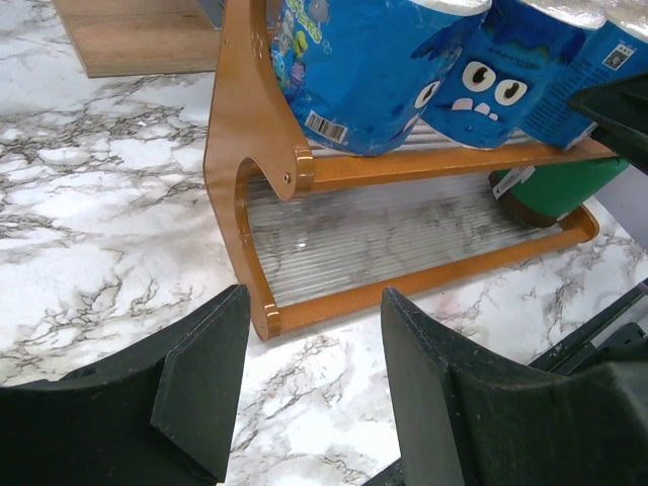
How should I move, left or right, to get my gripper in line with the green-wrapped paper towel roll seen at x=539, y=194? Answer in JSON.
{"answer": "right"}
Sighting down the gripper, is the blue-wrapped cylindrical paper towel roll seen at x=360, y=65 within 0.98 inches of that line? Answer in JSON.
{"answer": false}
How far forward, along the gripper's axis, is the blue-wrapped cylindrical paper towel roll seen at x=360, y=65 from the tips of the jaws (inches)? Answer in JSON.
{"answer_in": 4.8}
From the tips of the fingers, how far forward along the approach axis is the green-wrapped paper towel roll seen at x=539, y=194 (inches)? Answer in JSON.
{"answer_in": 10.8}
